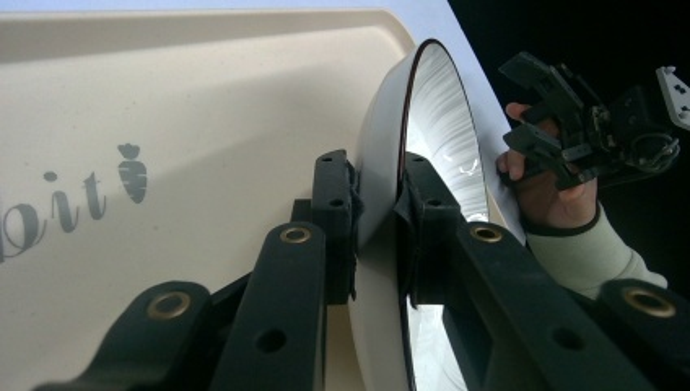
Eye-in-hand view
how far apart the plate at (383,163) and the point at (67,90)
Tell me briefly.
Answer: I get 10.0 cm.
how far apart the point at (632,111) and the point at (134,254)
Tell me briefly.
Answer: I get 36.9 cm.
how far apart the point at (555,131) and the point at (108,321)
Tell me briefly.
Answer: I get 36.9 cm.
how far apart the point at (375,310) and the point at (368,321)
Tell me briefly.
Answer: I get 0.4 cm.
